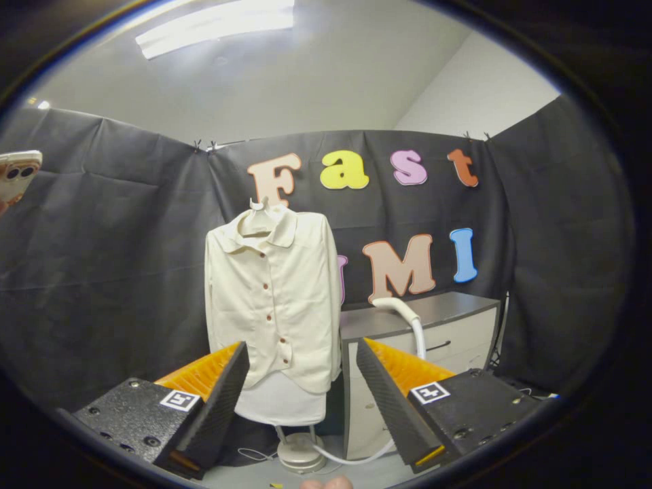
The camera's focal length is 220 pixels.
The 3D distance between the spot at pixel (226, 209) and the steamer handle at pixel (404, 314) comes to ninety-four centimetres.
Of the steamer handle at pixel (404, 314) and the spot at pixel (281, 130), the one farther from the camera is the spot at pixel (281, 130).
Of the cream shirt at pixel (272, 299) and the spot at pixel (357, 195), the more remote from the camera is the spot at pixel (357, 195).
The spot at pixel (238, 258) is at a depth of sixty-six centimetres.
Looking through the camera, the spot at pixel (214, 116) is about one hundred sixty-two centimetres away.
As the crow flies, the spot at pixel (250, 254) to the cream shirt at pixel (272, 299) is seventeen centimetres.
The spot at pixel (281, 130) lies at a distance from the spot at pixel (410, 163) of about one hundred sixty-one centimetres.
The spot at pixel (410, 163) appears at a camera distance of one hundred twelve centimetres.
